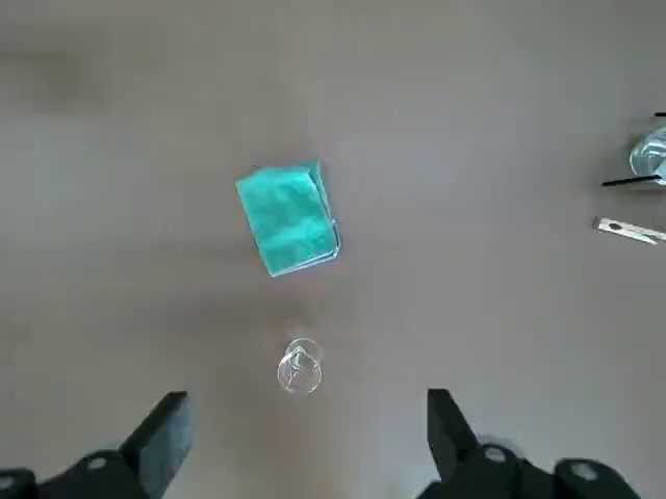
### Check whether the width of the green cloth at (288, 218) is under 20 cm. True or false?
True.

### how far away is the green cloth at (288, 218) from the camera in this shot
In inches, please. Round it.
22

